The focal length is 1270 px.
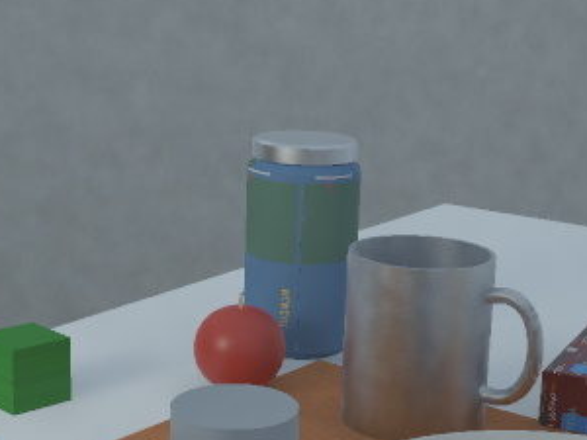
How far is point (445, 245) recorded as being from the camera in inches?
31.91

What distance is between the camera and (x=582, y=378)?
770mm

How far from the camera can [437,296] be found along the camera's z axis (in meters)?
0.732

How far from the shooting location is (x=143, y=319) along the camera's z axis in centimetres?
98.3

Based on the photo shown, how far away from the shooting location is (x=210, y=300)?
1.043 m
